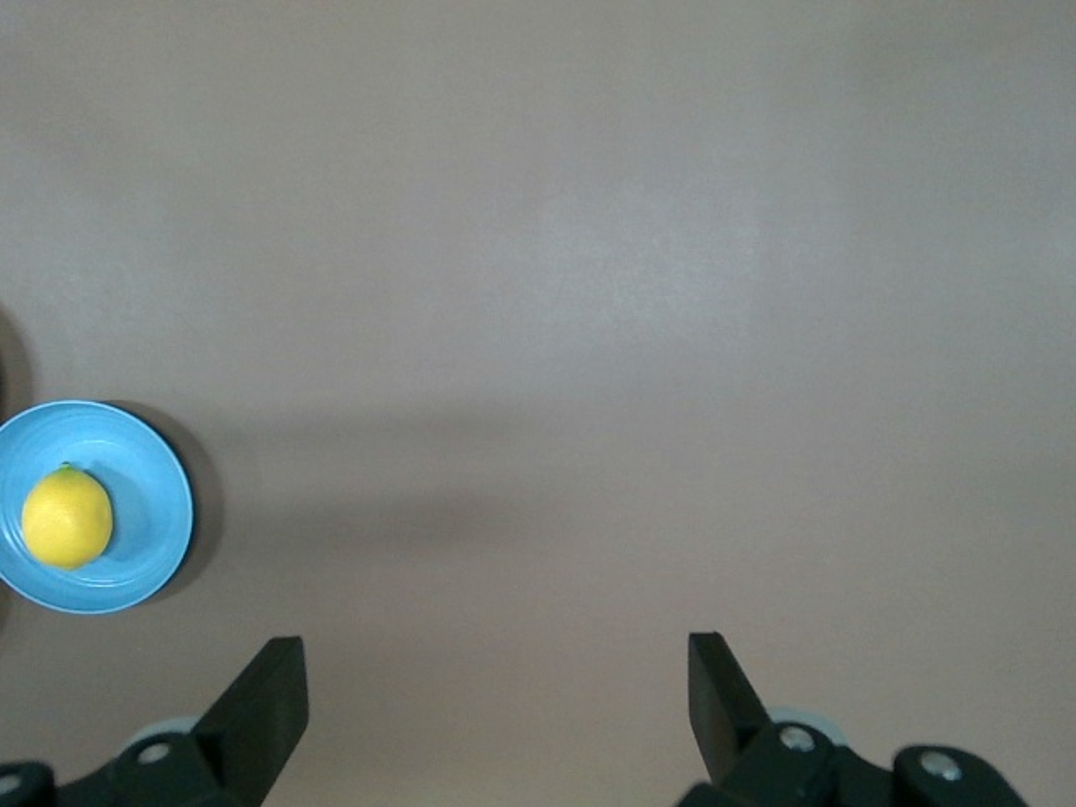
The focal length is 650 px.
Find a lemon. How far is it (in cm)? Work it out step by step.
Location: (68, 516)
Edges: (45, 564), (90, 476)
Size in pixels = √((90 − 45)² + (564 − 476)²) = 99 px
Real size ≈ 8.0 cm
Distance = focal length × real size / size in pixels = 650 × 8.0 / 99 = 52.5 cm
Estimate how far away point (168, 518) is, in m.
0.593
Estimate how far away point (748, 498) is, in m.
0.612
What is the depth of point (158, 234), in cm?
58.1
